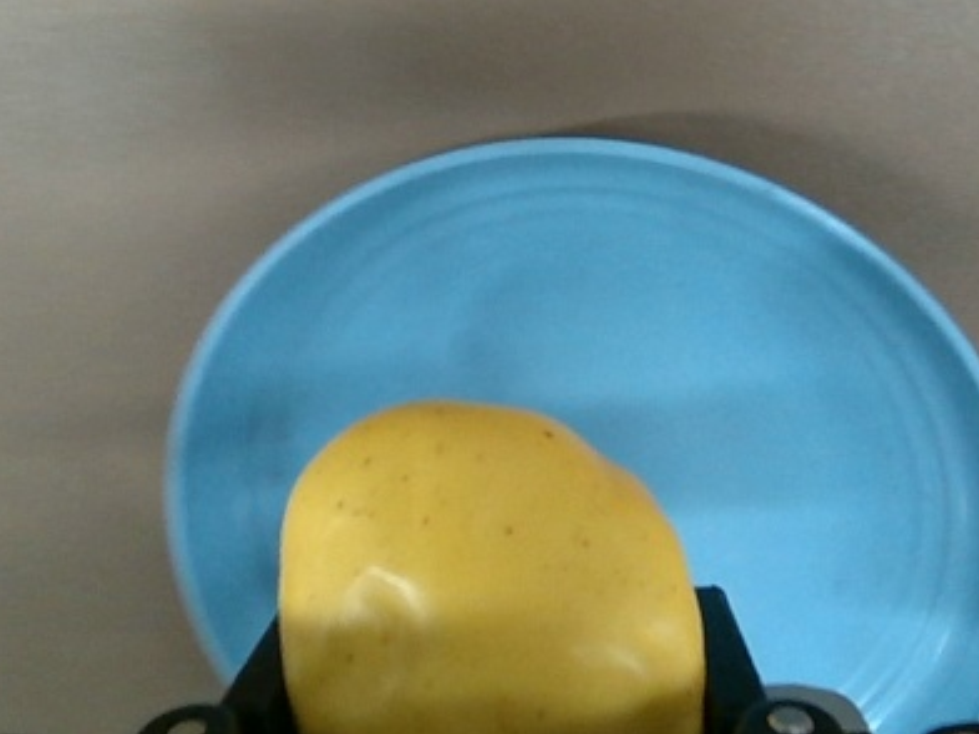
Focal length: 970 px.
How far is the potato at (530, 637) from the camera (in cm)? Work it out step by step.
Physical size ≈ 5.5 cm
Edge pixels: (283, 637), (700, 637)
Size in the image = 700 - 283 = 417 px
Distance from the camera = focal length · physical size / size in the image = 970 · 5.5 / 417 = 12.8 cm
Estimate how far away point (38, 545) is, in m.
0.273
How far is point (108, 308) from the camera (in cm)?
24.6
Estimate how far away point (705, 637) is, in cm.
13.6
